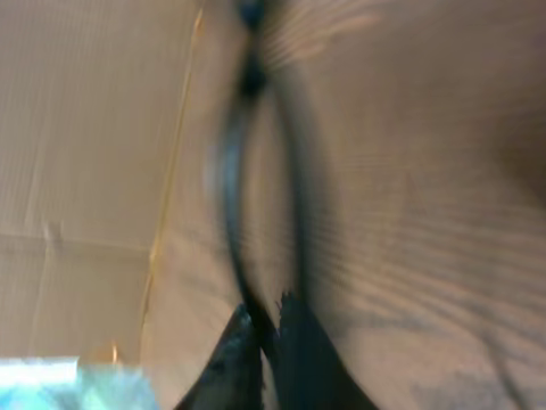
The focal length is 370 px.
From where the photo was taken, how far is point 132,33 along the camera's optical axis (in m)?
0.63

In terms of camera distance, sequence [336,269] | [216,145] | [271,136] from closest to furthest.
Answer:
[336,269]
[271,136]
[216,145]

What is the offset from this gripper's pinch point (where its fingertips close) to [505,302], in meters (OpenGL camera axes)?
(0.097, -0.005, -0.057)

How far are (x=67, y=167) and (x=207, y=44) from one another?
1.035 feet

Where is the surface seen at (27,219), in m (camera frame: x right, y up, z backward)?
(-0.397, -0.023, -0.580)

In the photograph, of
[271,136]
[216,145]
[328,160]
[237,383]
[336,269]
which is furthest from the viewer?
[216,145]

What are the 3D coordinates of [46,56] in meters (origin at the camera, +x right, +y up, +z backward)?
(-0.366, 0.239, -0.576)

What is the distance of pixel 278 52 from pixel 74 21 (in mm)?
421

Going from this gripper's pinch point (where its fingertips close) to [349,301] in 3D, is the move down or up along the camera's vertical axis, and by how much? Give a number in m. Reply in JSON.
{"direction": "down", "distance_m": 0.024}

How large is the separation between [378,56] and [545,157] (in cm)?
13.1

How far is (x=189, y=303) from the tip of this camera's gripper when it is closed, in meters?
0.41

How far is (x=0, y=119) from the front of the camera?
0.55 meters

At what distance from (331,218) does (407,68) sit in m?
0.10

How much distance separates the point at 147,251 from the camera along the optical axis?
67.2 cm

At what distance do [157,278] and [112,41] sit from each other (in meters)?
0.42

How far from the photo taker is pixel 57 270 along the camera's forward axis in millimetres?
606

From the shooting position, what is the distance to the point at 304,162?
29.9cm

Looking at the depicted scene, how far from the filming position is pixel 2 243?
56.8 centimetres

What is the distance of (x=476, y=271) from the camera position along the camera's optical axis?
0.16 m

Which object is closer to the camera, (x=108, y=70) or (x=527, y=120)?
(x=527, y=120)

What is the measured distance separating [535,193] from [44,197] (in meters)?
0.65

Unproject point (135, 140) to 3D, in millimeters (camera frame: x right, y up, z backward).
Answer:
(-243, 114, -643)

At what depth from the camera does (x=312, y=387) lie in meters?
0.06

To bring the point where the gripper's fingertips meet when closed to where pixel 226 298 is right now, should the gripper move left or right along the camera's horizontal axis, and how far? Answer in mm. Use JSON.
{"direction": "left", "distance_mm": 45}

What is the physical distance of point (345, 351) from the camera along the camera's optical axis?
22.3 cm

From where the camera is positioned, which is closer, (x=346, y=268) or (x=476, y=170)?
(x=476, y=170)
